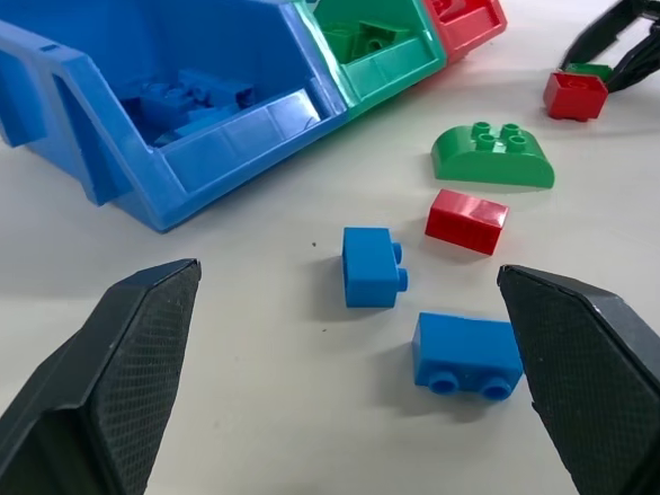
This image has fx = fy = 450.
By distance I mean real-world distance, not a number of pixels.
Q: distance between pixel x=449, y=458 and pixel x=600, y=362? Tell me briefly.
I'd say 7.0 centimetres.
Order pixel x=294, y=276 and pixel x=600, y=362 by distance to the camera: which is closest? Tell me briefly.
I'd say pixel x=600, y=362.
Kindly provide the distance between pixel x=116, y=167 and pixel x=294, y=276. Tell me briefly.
It comes to 8.9 centimetres.
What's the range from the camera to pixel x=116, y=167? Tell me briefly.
It's roughly 18.6 centimetres from the lens.
